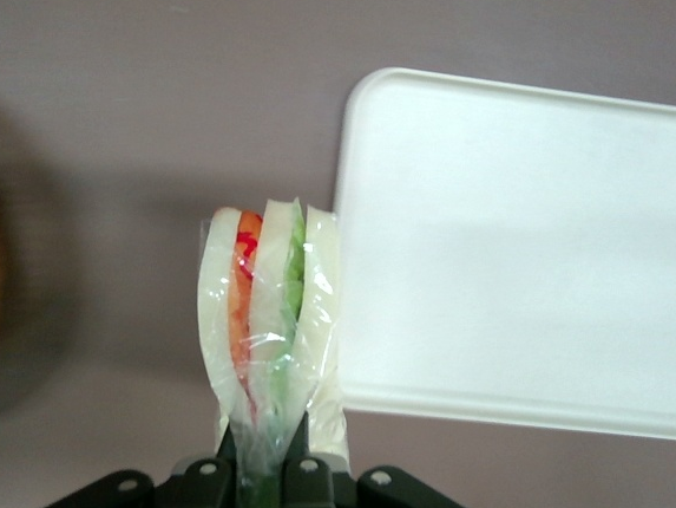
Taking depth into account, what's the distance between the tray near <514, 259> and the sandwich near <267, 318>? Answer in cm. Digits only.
27.6
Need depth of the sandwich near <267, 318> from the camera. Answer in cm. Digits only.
13.6
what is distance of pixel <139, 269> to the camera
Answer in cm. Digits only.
35.5
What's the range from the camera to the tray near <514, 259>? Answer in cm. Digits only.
36.1
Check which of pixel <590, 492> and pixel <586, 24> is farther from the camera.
pixel <590, 492>
